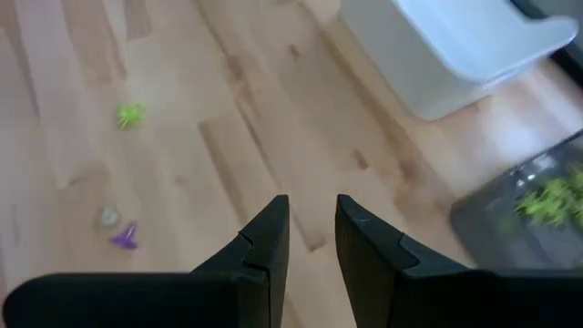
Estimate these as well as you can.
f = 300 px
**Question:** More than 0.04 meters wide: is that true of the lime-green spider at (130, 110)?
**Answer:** no

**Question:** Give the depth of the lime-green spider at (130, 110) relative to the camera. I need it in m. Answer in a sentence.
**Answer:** The lime-green spider at (130, 110) sits about 0.286 meters away.

